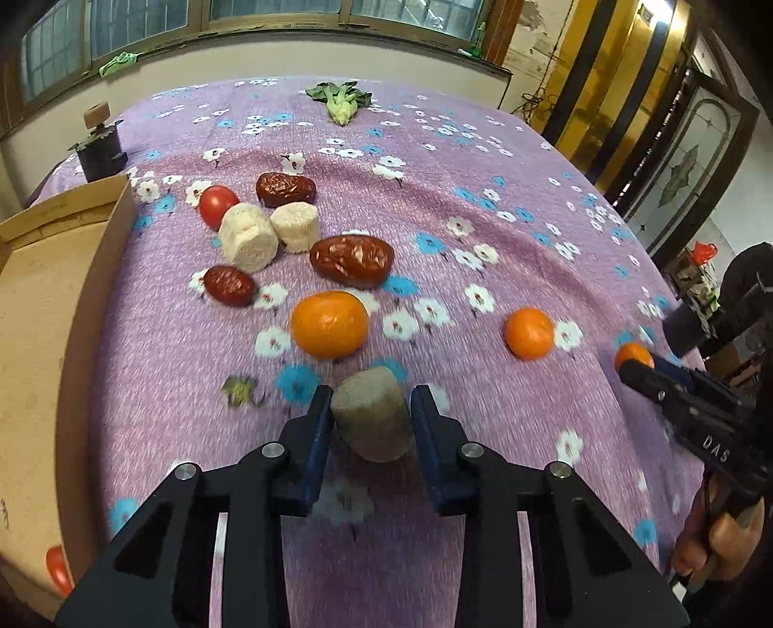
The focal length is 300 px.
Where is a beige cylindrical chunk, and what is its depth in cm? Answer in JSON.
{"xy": [368, 406], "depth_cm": 10.3}
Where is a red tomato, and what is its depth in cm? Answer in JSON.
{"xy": [216, 199], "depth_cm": 16.7}
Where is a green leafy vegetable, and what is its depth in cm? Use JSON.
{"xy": [342, 99], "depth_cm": 32.8}
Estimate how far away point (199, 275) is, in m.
0.16
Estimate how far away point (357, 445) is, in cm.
10.9
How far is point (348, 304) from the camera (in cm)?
13.2
